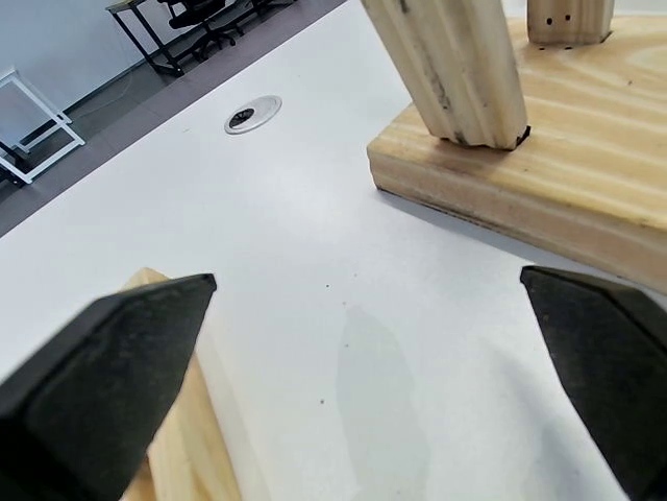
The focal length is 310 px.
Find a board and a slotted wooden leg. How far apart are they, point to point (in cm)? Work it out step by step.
Board: pixel (579, 192), depth ≈ 11.7 cm
Slotted wooden leg: pixel (448, 46), depth ≈ 11.4 cm
Difference in the image plane ≈ 7.2 cm
Depth difference = 11.7 − 11.4 = 0.3 cm
Straight-line distance = √(difference in the image plane² + depth difference²) = √(7.2² + 0.3²) = 7.2 cm
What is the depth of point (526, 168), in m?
0.133
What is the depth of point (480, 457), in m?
0.104
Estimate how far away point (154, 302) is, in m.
0.070
